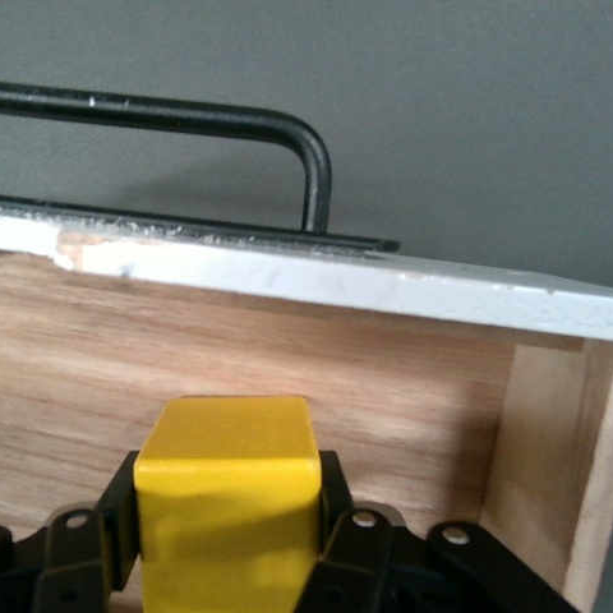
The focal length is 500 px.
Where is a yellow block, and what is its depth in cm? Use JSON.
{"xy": [227, 466], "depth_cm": 12.8}
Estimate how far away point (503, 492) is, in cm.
16.6
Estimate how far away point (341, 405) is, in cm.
17.7
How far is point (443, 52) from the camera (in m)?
0.261
